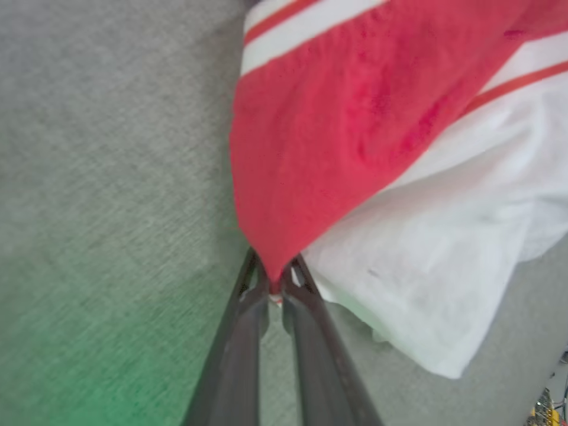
Tell me which of the surface at (10, 122) and the surface at (490, 399) is more distant from the lens. The surface at (490, 399).
Tell me which of the surface at (187, 322) and the surface at (507, 304) is more distant from the lens. The surface at (507, 304).
Range to the surface at (127, 291), in cm? About 9.5 cm.
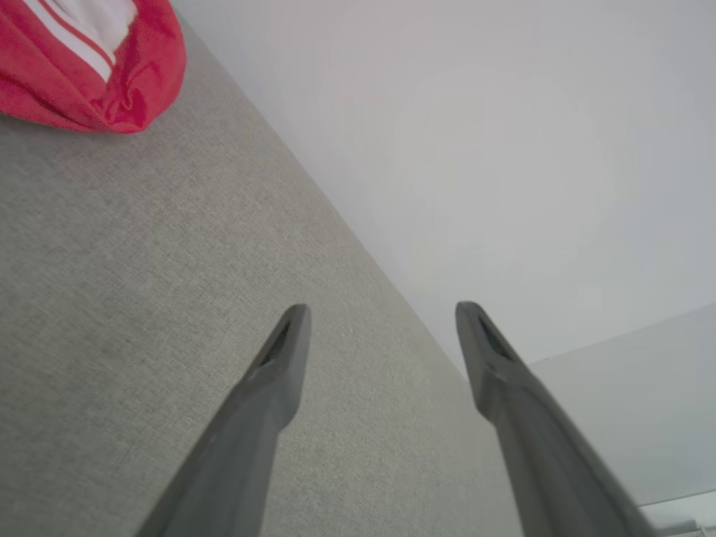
Tell me which of the surface at (520, 127) and the surface at (27, 270) is more distant from the lens. The surface at (520, 127).
Tell me which of the surface at (504, 177) and the surface at (104, 102) is more distant from the lens. The surface at (504, 177).
Range to the surface at (327, 22), in cm? About 45.8 cm.
